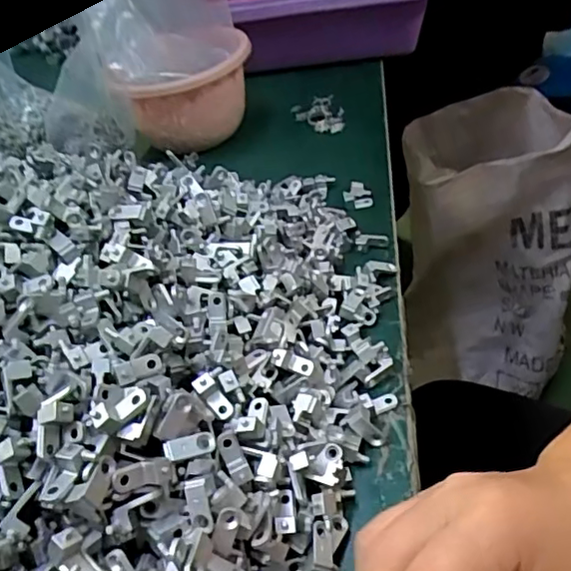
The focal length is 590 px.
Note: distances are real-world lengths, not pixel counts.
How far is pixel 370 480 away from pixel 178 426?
0.107 meters

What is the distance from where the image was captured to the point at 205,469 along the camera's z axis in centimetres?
26.8

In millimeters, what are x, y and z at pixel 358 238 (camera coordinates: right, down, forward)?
(55, -36, 445)

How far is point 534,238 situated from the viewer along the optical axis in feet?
3.091

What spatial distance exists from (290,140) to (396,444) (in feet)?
1.211

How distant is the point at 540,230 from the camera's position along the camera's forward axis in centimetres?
93.1

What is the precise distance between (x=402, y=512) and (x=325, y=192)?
1.051ft

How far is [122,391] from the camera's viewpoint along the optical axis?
269mm

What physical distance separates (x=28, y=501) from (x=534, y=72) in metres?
1.069

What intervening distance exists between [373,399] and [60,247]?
198mm

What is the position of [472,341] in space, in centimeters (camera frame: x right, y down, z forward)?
(33.9, 10.2, 107.6)

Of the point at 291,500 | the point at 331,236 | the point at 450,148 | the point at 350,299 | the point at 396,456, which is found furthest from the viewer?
the point at 450,148

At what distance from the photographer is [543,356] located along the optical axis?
3.388 feet

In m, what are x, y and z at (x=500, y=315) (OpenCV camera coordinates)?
(0.380, 0.054, 1.051)

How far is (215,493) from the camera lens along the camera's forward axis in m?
0.259

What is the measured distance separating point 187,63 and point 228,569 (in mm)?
541

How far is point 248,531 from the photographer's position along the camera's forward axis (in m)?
0.262

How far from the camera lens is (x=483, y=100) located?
1005 mm

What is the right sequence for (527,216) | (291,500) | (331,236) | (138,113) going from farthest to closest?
1. (527,216)
2. (138,113)
3. (331,236)
4. (291,500)

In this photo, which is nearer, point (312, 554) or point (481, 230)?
point (312, 554)

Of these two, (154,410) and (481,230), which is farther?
(481,230)

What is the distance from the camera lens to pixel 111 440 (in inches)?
10.18

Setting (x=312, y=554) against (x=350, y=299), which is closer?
(x=312, y=554)
